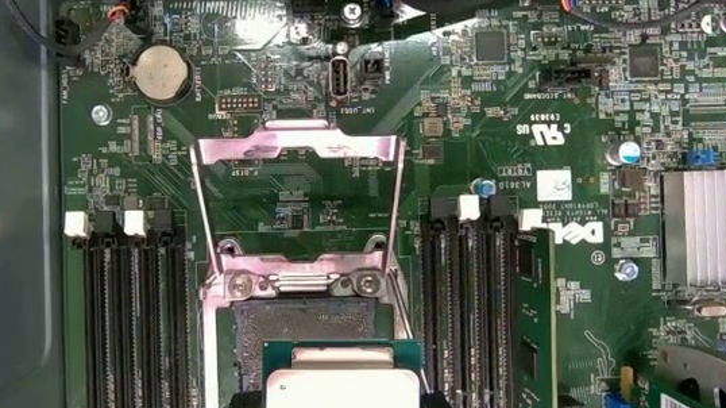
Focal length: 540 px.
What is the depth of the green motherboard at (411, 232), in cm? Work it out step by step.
Actual size: about 21.7 cm
Edge pixels: (66, 232), (663, 232)
Apparent size = 663 - 66 = 597 px
Depth = focal length * actual size / apparent size = 540 * 21.7 / 597 = 19.6 cm
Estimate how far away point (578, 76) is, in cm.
19.3
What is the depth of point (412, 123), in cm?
20.0
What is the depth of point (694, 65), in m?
0.200
